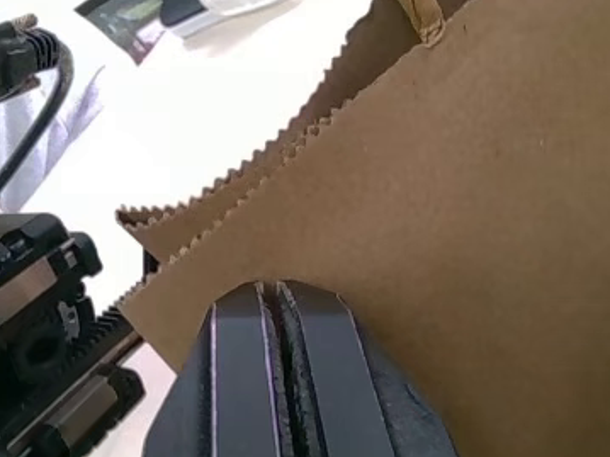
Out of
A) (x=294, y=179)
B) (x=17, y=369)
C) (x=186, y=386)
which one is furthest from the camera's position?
(x=17, y=369)

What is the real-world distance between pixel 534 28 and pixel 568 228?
1.06 inches

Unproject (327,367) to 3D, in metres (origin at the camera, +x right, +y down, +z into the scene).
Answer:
(0.002, 0.016, 0.075)

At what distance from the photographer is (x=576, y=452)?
0.316 feet

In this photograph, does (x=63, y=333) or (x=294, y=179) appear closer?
(x=294, y=179)

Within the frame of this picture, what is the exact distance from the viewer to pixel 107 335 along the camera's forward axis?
0.519 feet

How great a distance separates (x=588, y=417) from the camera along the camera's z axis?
9.5cm

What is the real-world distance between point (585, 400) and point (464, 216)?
0.029 m

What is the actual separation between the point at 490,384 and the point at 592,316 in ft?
0.054

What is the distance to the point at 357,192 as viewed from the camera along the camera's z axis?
9.8 cm

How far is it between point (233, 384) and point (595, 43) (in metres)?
0.063

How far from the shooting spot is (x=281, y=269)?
104mm

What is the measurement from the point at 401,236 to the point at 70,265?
0.085 metres

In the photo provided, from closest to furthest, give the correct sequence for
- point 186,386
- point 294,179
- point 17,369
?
point 186,386
point 294,179
point 17,369

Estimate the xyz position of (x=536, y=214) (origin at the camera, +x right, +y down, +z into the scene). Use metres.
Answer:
(0.031, -0.002, 0.096)

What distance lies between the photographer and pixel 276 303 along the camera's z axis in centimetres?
9.6

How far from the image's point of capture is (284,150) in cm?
11.3

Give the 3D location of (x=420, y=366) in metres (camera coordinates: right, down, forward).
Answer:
(0.017, 0.021, 0.103)

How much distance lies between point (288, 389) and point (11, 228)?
10.0 centimetres

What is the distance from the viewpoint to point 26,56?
160 mm

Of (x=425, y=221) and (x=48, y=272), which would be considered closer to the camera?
(x=425, y=221)

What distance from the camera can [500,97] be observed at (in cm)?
9.3
